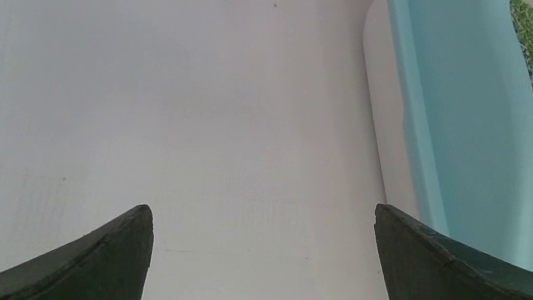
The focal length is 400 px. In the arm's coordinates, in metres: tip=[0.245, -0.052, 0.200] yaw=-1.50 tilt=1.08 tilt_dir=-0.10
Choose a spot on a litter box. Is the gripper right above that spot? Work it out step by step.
Litter box: pixel (455, 113)
Going straight down, the gripper lands at: (193, 227)
Offset right in the image ≈ 0.164 m
Offset up in the image ≈ 0.077 m
Image right, in the arm's axes = (cos(yaw), sin(yaw)) = (cos(-1.50), sin(-1.50)) = (0.071, -0.997)
Image up, in the arm's axes = (-sin(yaw), cos(yaw)) = (0.997, 0.071)
Move = offset right · image right + offset up · image up = 0.164 · (0.071, -0.997) + 0.077 · (0.997, 0.071) = (0.088, -0.158) m
New position = tip + move = (0.245, -0.052) + (0.088, -0.158) = (0.333, -0.210) m
Distance to move = √(0.088² + (-0.158)²) = 0.181 m
Lined up (within 0.02 m)? 0.181 ≥ 0.02, so no
